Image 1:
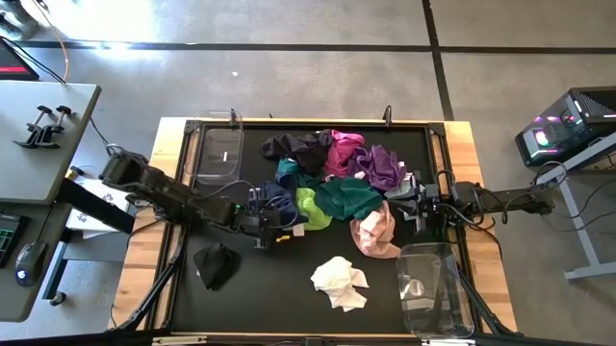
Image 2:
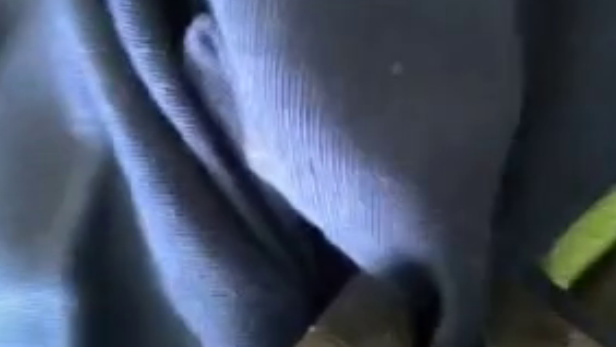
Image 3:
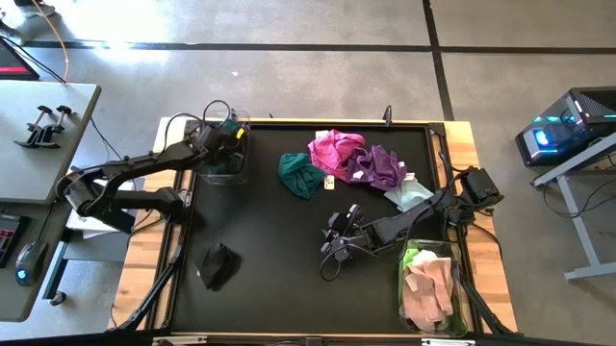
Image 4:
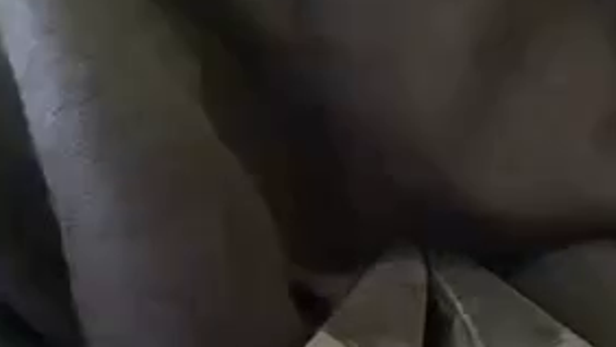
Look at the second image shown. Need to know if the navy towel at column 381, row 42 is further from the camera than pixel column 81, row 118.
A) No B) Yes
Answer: A
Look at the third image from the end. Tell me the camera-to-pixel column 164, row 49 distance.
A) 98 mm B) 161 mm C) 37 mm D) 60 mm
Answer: A
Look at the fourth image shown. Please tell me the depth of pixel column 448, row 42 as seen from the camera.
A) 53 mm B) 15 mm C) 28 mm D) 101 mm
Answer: D
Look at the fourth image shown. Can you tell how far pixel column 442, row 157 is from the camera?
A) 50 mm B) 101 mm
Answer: B
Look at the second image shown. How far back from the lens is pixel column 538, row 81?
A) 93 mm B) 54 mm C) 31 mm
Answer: A
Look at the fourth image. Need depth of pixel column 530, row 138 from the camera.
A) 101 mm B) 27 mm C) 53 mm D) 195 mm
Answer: A
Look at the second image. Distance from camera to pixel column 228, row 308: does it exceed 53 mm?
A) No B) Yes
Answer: B
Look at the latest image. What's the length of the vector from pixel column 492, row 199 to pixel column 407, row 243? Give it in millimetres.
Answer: 14 mm
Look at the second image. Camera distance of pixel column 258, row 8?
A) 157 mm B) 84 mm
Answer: B
